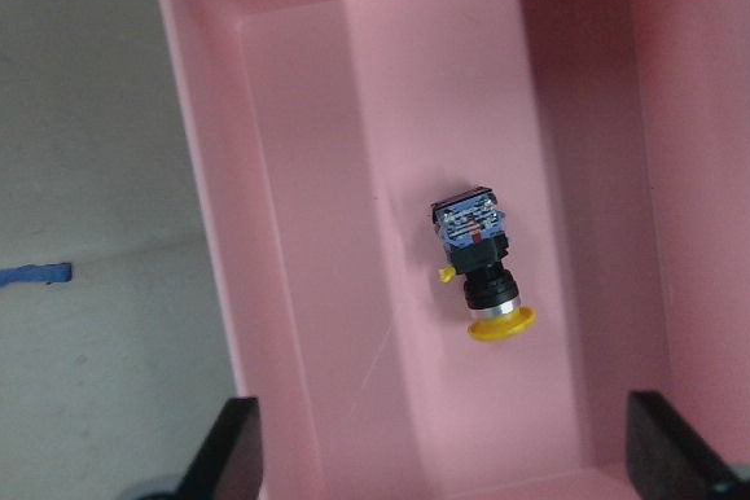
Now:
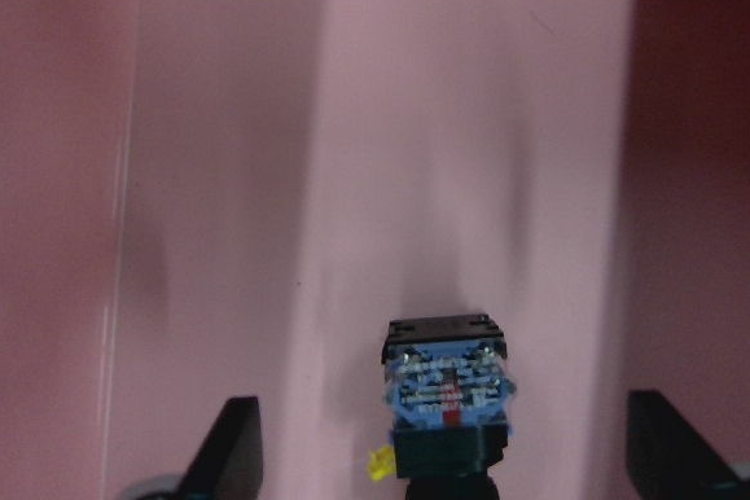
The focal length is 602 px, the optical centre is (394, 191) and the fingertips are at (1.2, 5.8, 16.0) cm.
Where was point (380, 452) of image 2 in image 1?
[444, 269]
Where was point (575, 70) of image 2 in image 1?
[496, 38]
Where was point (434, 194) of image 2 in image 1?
[437, 130]
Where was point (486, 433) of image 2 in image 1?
[496, 240]
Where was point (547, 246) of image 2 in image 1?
[505, 141]
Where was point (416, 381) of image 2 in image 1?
[454, 225]
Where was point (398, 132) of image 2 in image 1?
[408, 102]
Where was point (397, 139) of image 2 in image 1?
[409, 105]
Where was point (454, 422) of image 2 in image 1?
[478, 239]
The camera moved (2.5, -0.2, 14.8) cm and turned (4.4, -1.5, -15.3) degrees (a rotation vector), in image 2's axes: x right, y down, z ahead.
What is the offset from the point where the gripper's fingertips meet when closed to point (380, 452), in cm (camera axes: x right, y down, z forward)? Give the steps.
In image 1: (444, 269)
Lens distortion: small
Corrected for the turn = (444, 269) rotated by (-4.4, 1.5, 15.3) degrees = (432, 329)
Parallax in y = 329 - 452 = -123 px
Pixels from centre = 329 - 191 = 138 px
Depth = (focal length * move down - pixels from centre * move ahead) / parallax = (602 * (-0.2) - 138 * 14.8) / (-123) = (-120.4 - 2042.4) / (-123) = -2162.8 / (-123) = 17.6 cm
Right of the camera = (x - centre x) * depth / focal length = (380 - 394) * 17.6 / 602 = -0.4 cm
Down from the camera = (y - centre y) * depth / focal length = (452 - 191) * 17.6 / 602 = 7.6 cm
Offset = (right, down, depth) - fingertips = (-0.4, 7.6, 17.6) - (1.2, 5.8, 16.0) = (-1.6, 1.8, 1.6) cm
Between the fingers? no
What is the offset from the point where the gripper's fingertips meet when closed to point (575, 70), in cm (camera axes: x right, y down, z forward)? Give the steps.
In image 1: (496, 38)
Lens distortion: small
Corrected for the turn = (496, 38) rotated by (-4.4, 1.5, 15.3) degrees = (541, 119)
Parallax in y = 119 - 70 = 49 px
Pixels from centre = 119 - 191 = -72 px
Depth = (focal length * move down - pixels from centre * move ahead) / parallax = (602 * (-0.2) - (-72) * 14.8) / 49 = (-120.4 - (-1065.6)) / 49 = 945.2 / 49 = 19.3 cm
Right of the camera = (x - centre x) * depth / focal length = (575 - 394) * 19.3 / 602 = 5.8 cm
Down from the camera = (y - centre y) * depth / focal length = (70 - 191) * 19.3 / 602 = -3.9 cm
Offset = (right, down, depth) - fingertips = (5.8, -3.9, 19.3) - (1.2, 5.8, 16.0) = (4.6, -9.7, 3.3) cm
Between the fingers? no
